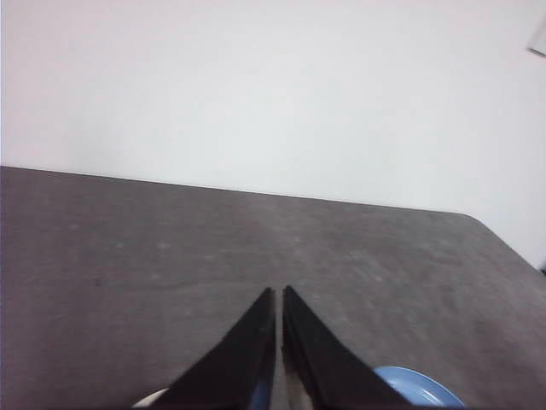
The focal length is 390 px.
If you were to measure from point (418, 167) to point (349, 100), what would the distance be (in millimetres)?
313

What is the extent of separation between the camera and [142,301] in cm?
53.9

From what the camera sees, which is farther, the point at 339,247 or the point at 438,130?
the point at 438,130

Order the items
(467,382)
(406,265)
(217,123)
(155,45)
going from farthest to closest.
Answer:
(406,265), (217,123), (155,45), (467,382)

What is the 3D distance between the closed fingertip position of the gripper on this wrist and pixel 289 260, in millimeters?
610

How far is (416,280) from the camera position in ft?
2.668

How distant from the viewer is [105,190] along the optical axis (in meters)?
0.723

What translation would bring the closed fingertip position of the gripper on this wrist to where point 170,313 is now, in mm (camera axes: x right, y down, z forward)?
(-152, 119, 416)

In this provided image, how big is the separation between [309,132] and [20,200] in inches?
21.95

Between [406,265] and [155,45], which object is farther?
[406,265]

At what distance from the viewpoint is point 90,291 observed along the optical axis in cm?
52.5

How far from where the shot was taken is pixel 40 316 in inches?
18.52

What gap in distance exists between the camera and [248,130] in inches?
31.77

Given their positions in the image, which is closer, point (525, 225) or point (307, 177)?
point (307, 177)

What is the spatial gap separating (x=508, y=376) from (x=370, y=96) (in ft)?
1.960

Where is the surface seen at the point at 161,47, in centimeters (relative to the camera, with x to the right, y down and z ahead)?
(-20.0, -26.9, 66.3)

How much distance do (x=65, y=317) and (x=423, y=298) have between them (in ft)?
2.035

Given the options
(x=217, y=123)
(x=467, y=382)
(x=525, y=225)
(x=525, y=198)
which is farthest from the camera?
(x=525, y=225)

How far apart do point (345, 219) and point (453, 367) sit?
1.312ft

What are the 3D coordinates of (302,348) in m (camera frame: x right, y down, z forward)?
(0.005, 0.031, 0.084)

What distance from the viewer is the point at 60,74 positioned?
63.3cm

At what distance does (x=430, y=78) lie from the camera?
88.1cm

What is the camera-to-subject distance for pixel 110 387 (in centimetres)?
42.7

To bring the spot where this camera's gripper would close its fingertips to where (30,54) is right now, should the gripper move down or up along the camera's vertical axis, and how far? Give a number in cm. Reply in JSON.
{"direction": "up", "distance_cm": 26.5}

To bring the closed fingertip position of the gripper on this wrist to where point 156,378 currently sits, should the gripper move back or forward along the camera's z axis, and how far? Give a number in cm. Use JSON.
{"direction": "forward", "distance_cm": 32.9}

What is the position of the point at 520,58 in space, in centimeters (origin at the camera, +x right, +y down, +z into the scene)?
(57.4, -35.0, 92.5)

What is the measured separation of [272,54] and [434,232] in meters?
0.635
